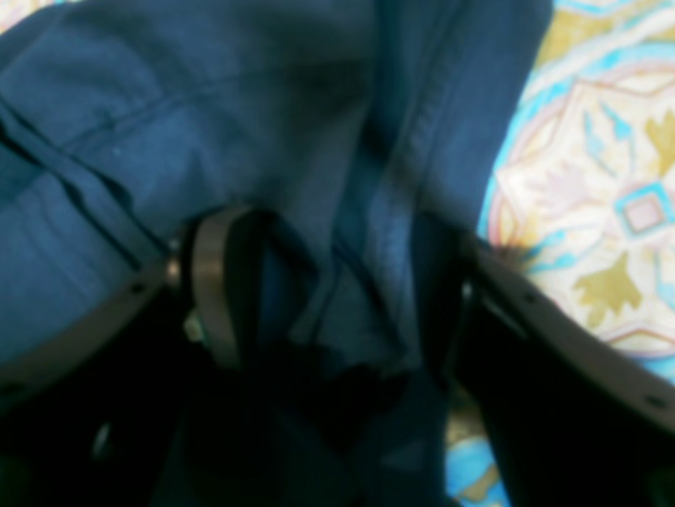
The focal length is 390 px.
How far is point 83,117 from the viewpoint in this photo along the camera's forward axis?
113mm

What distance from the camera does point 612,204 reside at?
107 mm

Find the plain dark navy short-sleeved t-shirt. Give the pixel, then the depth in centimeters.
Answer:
(110,140), 11.3 centimeters

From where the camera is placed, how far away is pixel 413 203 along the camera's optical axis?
0.10 meters

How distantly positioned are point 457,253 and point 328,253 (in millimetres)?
36

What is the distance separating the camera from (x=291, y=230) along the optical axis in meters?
0.11

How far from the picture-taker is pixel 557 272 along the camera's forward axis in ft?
0.37

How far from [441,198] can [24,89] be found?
127 millimetres

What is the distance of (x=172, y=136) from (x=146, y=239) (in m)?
0.03

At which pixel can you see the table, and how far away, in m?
(652, 211), 0.105 m

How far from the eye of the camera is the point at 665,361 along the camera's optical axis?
109mm

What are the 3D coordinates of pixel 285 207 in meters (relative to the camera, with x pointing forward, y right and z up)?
(0.108, -0.015, 0.013)

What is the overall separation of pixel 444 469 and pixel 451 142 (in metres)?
0.09

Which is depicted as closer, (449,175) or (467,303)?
(467,303)

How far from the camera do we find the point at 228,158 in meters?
0.11

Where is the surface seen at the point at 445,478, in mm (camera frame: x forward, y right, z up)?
(115, 32, -67)

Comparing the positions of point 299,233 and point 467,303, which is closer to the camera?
point 467,303

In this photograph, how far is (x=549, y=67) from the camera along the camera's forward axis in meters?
0.11
